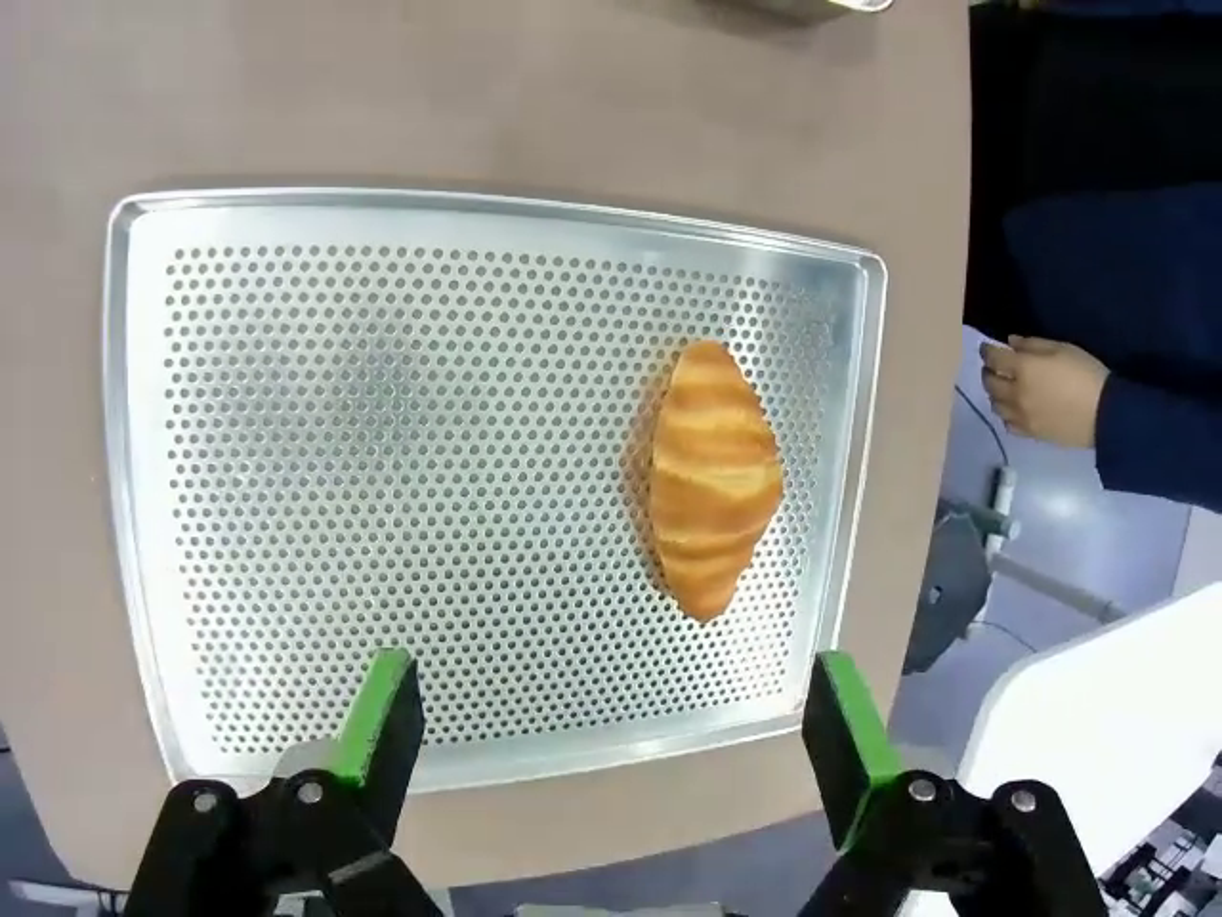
Input: Perspective aside, which is smaller, the golden croissant or the perforated tray at (379, 396)? Return JSON.
Output: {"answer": "golden croissant"}
Input: Which horizontal direction does the perforated tray at (379, 396) take toward the golden croissant in this image, right or left? Return JSON.
Output: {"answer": "right"}
